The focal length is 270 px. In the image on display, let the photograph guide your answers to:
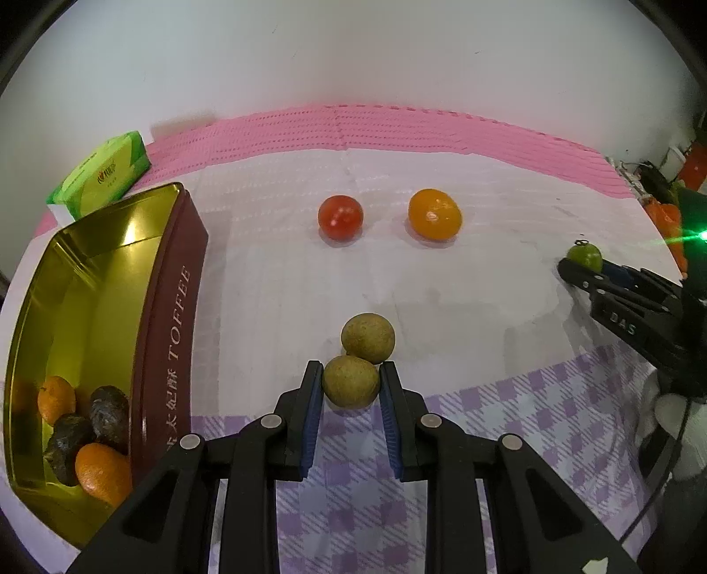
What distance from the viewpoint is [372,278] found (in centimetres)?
17.2

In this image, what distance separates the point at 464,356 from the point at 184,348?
0.528 ft

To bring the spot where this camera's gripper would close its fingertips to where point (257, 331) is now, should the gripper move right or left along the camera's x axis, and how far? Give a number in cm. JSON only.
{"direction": "left", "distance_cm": 5.4}

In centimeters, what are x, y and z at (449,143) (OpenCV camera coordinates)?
(12.0, -19.3, 28.0)

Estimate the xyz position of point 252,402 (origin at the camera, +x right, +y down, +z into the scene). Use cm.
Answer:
(-5.2, 5.3, 12.9)

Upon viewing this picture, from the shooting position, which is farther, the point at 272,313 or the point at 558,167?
the point at 558,167

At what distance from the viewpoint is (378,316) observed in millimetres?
123

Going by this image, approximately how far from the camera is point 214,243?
18.5 centimetres

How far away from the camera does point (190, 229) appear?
156 mm

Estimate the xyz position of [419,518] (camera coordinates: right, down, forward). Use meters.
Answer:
(0.034, 0.108, 0.100)

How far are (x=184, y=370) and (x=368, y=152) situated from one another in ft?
0.844

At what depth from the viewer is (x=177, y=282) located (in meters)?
0.134

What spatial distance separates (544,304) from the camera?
16.6 cm

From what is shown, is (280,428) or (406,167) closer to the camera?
(280,428)

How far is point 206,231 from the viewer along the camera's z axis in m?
0.186

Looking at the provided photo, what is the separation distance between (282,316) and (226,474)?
4.05 inches

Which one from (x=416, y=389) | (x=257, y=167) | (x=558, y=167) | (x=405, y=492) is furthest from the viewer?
(x=558, y=167)

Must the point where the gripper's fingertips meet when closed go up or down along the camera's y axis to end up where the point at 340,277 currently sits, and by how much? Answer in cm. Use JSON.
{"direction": "up", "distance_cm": 4.9}

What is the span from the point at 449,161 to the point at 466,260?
0.144m

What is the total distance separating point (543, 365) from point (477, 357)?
0.052m

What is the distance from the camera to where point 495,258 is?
18.6 cm

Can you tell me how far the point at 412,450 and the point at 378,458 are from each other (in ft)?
0.199

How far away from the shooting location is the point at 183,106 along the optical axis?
10.78 inches

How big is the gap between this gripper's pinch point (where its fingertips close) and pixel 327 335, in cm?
2.8

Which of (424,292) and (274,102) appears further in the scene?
(274,102)

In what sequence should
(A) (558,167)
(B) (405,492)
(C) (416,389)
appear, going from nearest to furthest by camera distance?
(B) (405,492)
(C) (416,389)
(A) (558,167)

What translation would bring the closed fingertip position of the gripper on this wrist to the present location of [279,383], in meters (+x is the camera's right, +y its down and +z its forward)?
(-0.038, 0.009, 0.005)
